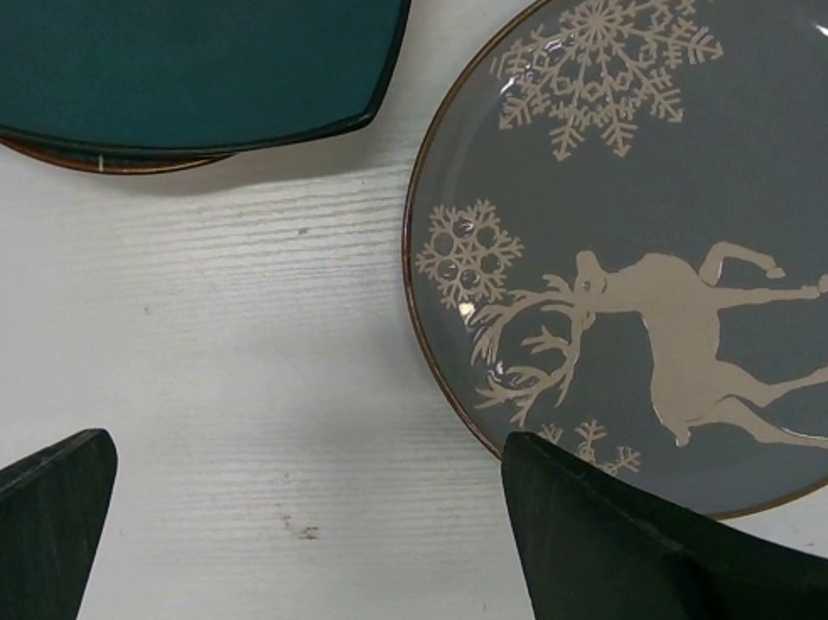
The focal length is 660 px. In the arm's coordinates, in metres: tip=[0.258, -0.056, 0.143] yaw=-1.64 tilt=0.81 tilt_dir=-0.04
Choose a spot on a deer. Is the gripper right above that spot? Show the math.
Deer: pixel (697, 388)
Going straight down, the gripper lands at: (330, 386)
Offset right in the picture ≈ 0.146 m
Offset up in the picture ≈ 0.001 m
Picture right, in the arm's axes = (cos(yaw), sin(yaw)) = (cos(-1.64), sin(-1.64)) = (-0.069, -0.998)
Picture up, in the arm's axes = (-sin(yaw), cos(yaw)) = (0.998, -0.069)
Move = offset right × picture right + offset up × picture up = 0.146 × (-0.069, -0.998) + 0.001 × (0.998, -0.069) = (-0.009, -0.146) m
Target = tip + move = (0.258, -0.056) + (-0.009, -0.146) = (0.249, -0.202) m
Length of the move = √((-0.009)² + (-0.146)²) = 0.146 m
Lined up (within 0.02 m)? 0.146 ≥ 0.02, so no
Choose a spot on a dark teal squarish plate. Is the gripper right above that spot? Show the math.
Dark teal squarish plate: pixel (167, 56)
Going straight down, the gripper lands at: (330, 386)
Offset right in the picture ≈ -0.054 m
Offset up in the picture ≈ 0.119 m
Picture right, in the arm's axes = (cos(yaw), sin(yaw)) = (cos(-1.64), sin(-1.64)) = (-0.069, -0.998)
Picture up, in the arm's axes = (-sin(yaw), cos(yaw)) = (0.998, -0.069)
Move = offset right × picture right + offset up × picture up = -0.054 × (-0.069, -0.998) + 0.119 × (0.998, -0.069) = (0.122, 0.046) m
Target = tip + move = (0.258, -0.056) + (0.122, 0.046) = (0.380, -0.010) m
Length of the move = √(0.122² + 0.046²) = 0.130 m
Lined up (within 0.02 m)? 0.130 ≥ 0.02, so no
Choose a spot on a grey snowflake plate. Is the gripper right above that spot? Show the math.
Grey snowflake plate: pixel (639, 236)
Going straight down, the gripper lands at: (330, 386)
Offset right in the picture ≈ 0.122 m
Offset up in the picture ≈ 0.061 m
Picture right, in the arm's axes = (cos(yaw), sin(yaw)) = (cos(-1.64), sin(-1.64)) = (-0.069, -0.998)
Picture up, in the arm's axes = (-sin(yaw), cos(yaw)) = (0.998, -0.069)
Move = offset right × picture right + offset up × picture up = 0.122 × (-0.069, -0.998) + 0.061 × (0.998, -0.069) = (0.052, -0.126) m
Target = tip + move = (0.258, -0.056) + (0.052, -0.126) = (0.310, -0.182) m
Length of the move = √(0.052² + (-0.126)²) = 0.136 m
Lined up (within 0.02 m)? 0.136 ≥ 0.02, so no
